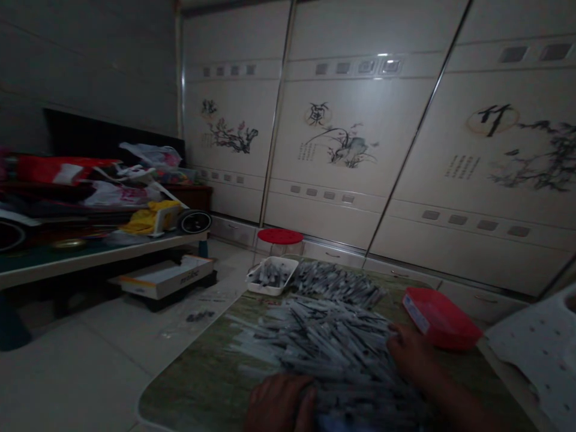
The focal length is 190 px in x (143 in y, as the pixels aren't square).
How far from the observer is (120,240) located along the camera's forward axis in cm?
121.6

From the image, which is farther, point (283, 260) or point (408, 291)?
point (283, 260)

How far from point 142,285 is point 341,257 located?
118.9cm

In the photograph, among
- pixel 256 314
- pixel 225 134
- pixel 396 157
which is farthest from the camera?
pixel 225 134

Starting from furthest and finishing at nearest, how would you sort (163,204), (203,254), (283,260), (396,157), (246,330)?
(203,254), (163,204), (396,157), (283,260), (246,330)

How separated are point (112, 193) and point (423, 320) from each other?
5.803 ft

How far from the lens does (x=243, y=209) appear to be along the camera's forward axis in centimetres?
195.4

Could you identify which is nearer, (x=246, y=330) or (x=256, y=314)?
(x=246, y=330)

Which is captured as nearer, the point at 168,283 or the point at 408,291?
the point at 408,291

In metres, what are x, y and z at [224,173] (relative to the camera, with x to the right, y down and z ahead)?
(-0.567, -0.520, 1.926)

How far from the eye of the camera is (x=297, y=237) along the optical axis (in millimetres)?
1439

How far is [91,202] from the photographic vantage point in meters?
1.258

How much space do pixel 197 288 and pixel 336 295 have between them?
1.010m

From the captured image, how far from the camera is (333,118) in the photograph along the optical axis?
128.0 centimetres

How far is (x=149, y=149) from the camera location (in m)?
1.689

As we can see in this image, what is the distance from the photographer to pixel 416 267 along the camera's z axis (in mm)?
1233

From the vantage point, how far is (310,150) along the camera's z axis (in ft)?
4.721

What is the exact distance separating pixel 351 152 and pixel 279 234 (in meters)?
0.924

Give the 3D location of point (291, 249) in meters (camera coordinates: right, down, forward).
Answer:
(0.041, 0.394, 1.709)

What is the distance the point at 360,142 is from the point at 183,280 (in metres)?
1.554

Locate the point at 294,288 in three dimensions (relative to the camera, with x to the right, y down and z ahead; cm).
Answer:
(2.3, 32.1, 62.8)

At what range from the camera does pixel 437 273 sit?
1180 millimetres

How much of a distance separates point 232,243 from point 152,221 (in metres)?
0.845
